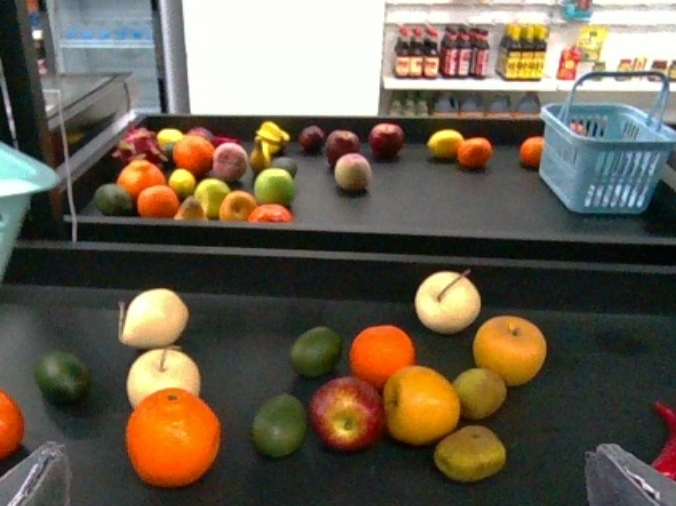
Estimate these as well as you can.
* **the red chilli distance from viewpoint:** 26.4 inches
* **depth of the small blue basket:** 48.2 inches
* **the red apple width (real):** 3.1 inches
